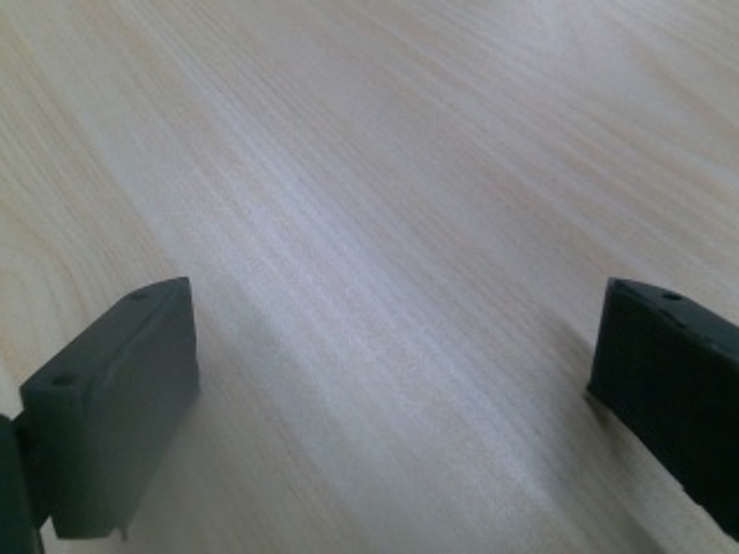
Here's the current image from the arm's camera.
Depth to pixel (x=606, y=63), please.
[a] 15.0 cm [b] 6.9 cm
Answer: a
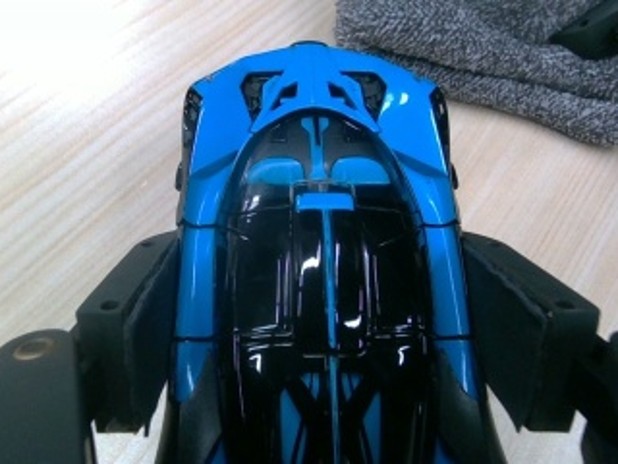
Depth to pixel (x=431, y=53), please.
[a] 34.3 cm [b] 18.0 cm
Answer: b
